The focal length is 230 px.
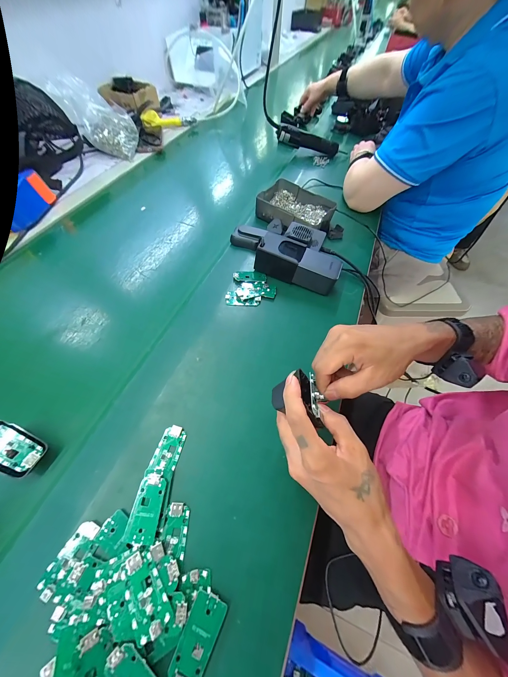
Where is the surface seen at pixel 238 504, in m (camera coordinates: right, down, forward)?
(-0.019, 0.198, 0.273)

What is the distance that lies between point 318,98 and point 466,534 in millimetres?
1297

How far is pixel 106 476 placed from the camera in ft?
0.918

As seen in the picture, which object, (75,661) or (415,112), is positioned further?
(415,112)

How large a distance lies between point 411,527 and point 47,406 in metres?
0.810

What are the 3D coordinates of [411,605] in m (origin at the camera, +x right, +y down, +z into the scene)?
(0.131, 0.221, 0.189)

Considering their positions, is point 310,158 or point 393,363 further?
point 310,158

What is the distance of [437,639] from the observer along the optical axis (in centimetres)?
18.2

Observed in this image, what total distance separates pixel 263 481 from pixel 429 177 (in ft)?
2.203

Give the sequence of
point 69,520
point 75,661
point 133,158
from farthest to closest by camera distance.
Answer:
1. point 133,158
2. point 69,520
3. point 75,661

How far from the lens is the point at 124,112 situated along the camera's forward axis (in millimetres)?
675

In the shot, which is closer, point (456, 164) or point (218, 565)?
point (218, 565)

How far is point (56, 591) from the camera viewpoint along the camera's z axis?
0.740 feet

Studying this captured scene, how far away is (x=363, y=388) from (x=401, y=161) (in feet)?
1.687

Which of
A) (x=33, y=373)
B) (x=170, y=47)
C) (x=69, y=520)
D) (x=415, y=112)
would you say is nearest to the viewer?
(x=69, y=520)

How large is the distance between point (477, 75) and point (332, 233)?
1.033ft

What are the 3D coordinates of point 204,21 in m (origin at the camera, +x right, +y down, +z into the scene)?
(-0.215, -1.389, 1.000)

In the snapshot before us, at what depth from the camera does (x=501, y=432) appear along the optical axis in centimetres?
26.4

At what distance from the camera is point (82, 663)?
20.0 centimetres

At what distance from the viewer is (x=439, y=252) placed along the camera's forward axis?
635mm

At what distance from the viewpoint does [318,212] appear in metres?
0.543

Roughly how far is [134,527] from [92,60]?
1569 mm

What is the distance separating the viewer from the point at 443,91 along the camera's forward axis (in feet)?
1.334
